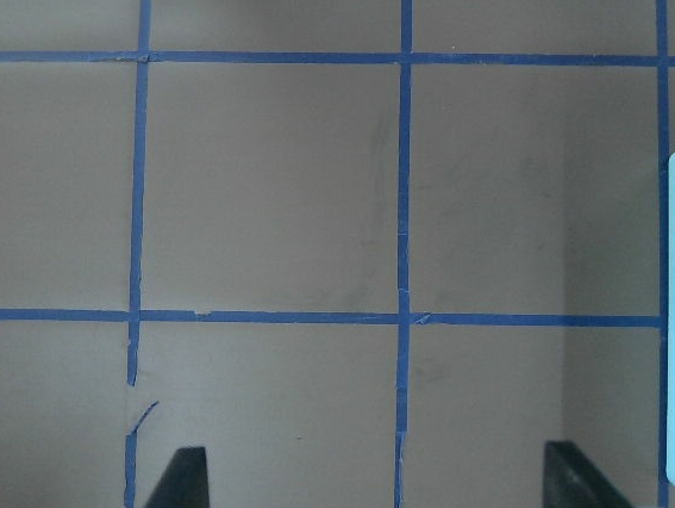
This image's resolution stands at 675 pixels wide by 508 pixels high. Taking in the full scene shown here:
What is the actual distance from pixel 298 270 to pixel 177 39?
0.241 m

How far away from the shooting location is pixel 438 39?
20.04 inches

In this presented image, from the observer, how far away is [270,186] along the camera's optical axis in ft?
1.664

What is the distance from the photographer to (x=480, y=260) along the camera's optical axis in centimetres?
50.5

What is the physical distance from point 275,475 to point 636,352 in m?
0.348

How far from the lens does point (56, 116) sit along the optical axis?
50.8cm

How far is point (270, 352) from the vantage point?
0.504 meters

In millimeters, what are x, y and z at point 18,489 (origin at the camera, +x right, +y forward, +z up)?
(-293, 502, -216)

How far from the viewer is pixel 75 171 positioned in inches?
19.96

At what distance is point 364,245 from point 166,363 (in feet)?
0.695

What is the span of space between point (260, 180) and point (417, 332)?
200 millimetres

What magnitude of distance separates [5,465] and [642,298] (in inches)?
23.79

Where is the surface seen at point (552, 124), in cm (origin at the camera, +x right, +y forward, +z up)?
(19.9, 50.7, 11.9)

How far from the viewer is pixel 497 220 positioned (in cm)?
50.6

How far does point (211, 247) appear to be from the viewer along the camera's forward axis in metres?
0.506

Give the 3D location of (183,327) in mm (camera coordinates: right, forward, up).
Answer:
(-141, 505, -67)

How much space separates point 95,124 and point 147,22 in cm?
10.7

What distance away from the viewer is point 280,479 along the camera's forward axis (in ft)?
1.647
